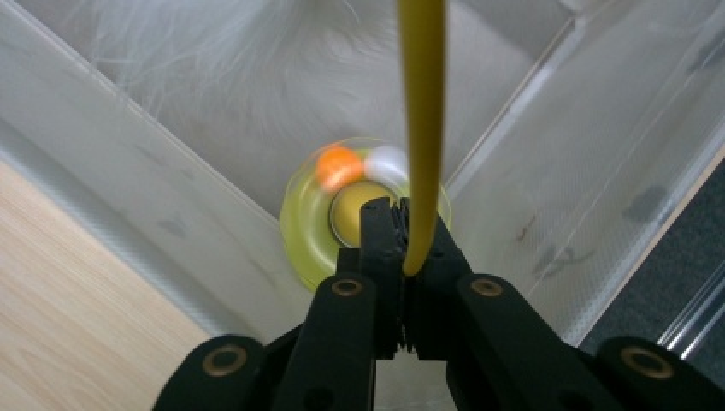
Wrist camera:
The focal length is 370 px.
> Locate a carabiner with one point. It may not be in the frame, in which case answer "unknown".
unknown
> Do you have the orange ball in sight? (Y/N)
Y
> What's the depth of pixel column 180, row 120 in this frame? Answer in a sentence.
Relative to the camera, pixel column 180, row 120 sits at a depth of 28.2 centimetres.
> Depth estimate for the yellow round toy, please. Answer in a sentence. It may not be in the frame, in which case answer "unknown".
Along the camera's viewing axis, the yellow round toy is 17.1 centimetres out.
